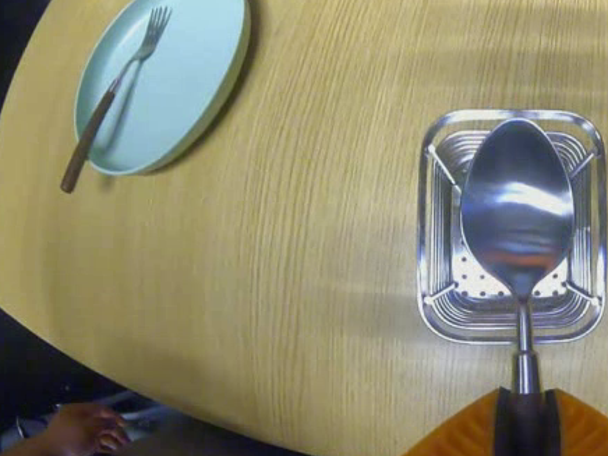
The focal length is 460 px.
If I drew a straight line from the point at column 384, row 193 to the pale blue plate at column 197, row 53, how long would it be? Around 22.3 centimetres.
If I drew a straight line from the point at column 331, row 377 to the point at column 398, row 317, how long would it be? Around 7.3 centimetres.
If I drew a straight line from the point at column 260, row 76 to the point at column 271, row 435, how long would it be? Around 31.5 centimetres.
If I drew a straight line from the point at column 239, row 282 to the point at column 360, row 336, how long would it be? Around 10.2 centimetres.
